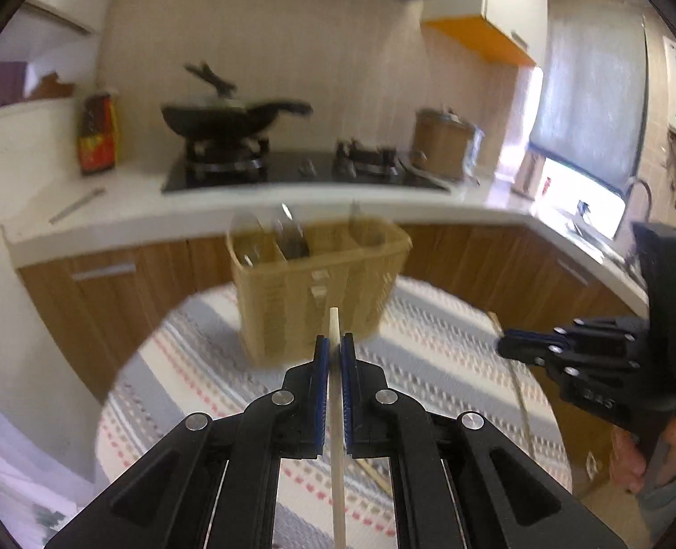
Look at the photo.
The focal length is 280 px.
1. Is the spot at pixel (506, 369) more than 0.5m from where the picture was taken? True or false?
False
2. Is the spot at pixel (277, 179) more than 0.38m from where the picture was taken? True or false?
True
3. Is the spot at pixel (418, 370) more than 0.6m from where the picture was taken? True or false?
False
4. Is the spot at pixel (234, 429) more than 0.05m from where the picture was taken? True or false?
True
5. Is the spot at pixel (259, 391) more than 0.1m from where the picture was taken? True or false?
True
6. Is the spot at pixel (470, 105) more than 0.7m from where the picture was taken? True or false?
True
